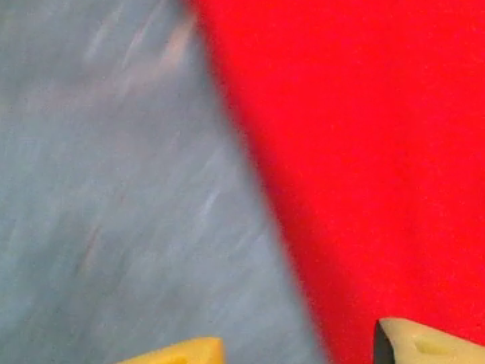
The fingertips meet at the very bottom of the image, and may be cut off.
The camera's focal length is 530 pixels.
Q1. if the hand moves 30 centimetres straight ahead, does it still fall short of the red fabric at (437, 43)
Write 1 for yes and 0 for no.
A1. 0

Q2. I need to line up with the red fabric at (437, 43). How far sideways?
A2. right 6.4 centimetres

